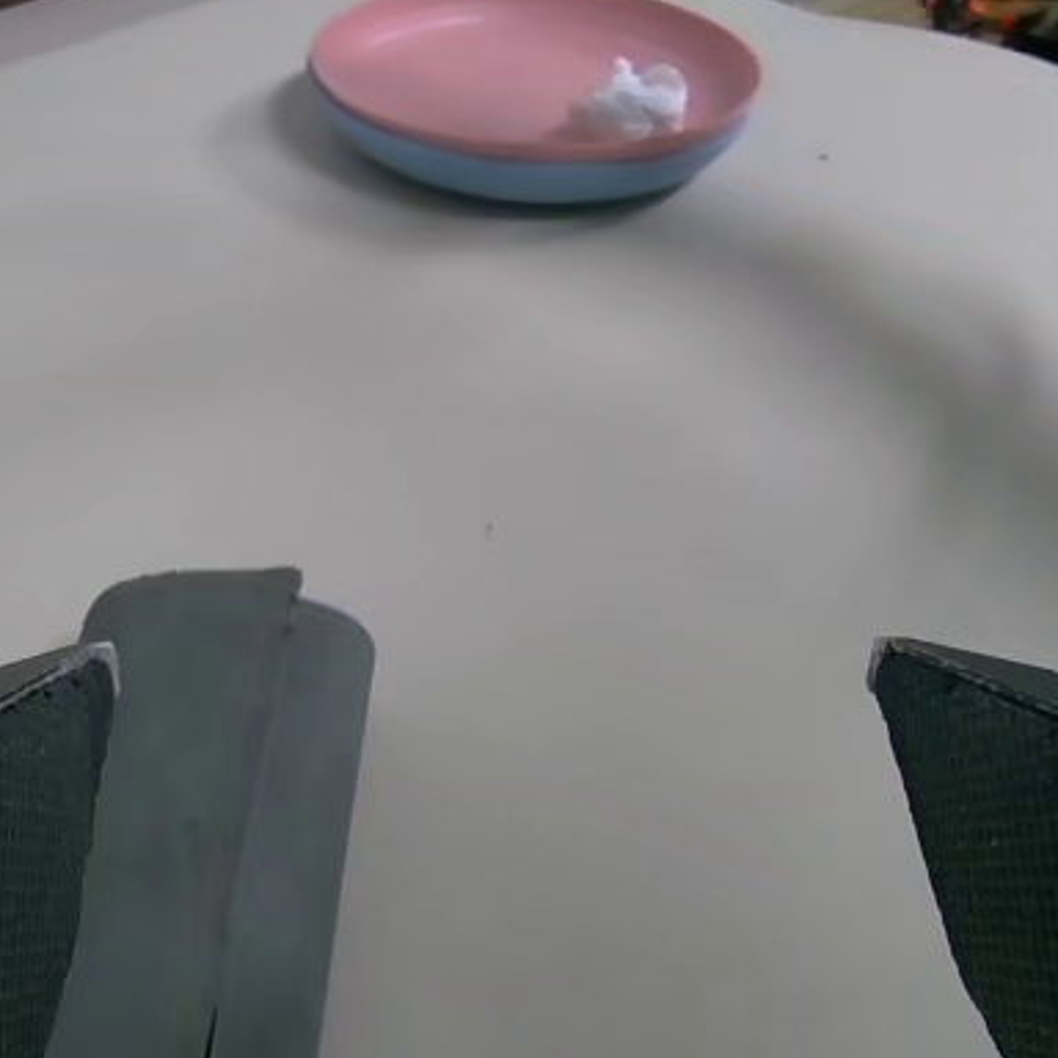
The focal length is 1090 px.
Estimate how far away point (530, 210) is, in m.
0.431
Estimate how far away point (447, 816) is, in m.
0.230
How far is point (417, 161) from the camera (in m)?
0.420
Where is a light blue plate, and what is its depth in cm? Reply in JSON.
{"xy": [472, 174], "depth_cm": 41.5}
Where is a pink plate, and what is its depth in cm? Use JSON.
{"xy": [472, 64], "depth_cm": 52.1}
